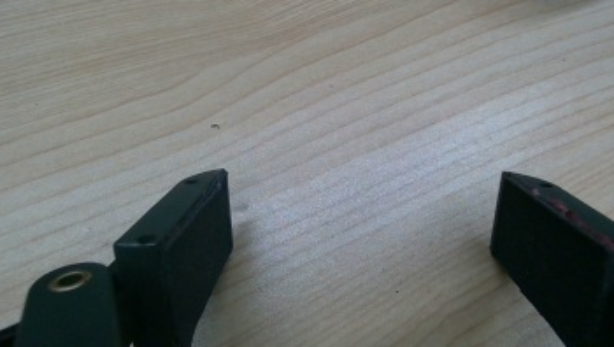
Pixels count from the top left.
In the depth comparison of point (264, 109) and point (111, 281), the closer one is point (111, 281).
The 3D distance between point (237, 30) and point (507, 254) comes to 12.3 centimetres.
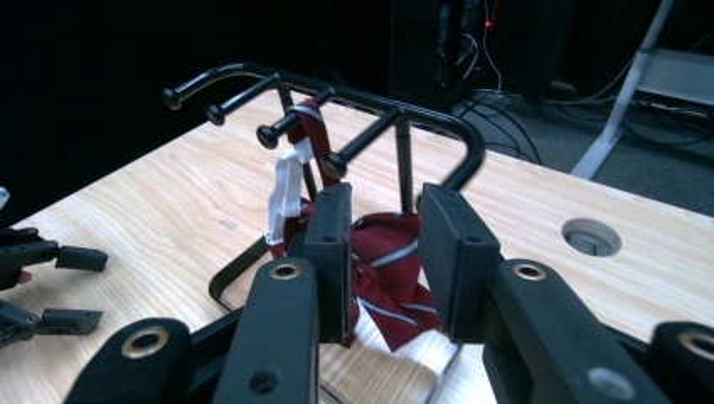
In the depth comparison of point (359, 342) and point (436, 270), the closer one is point (436, 270).
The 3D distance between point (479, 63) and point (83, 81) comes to 164.5 centimetres.
